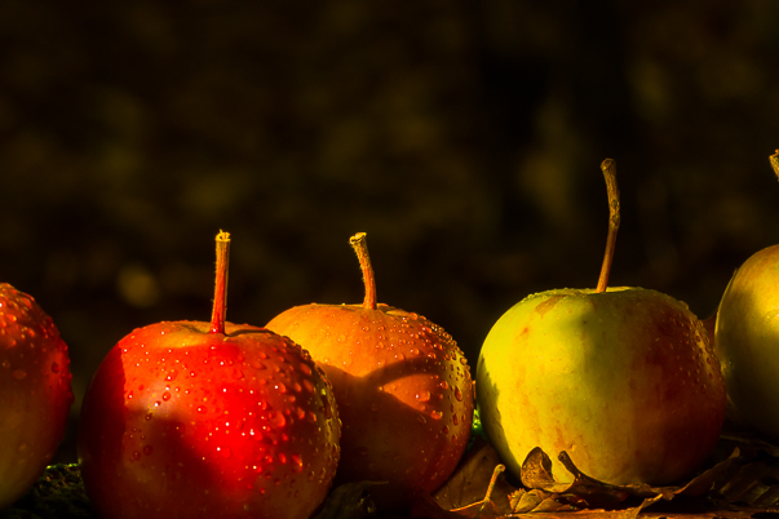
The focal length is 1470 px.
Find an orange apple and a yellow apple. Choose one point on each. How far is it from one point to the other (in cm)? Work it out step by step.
Orange apple: at (389, 386), depth ≈ 20.2 cm
Yellow apple: at (602, 380), depth ≈ 20.7 cm
Gap in the image plane ≈ 3.0 cm
Depth gap = 20.7 - 20.2 = 0.5 cm
Distance = √(gap in the image plane² + depth gap²) = √(3.0² + 0.5²) = 3.0 cm
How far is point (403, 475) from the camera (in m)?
0.204
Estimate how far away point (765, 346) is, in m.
0.221
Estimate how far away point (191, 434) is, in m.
0.182
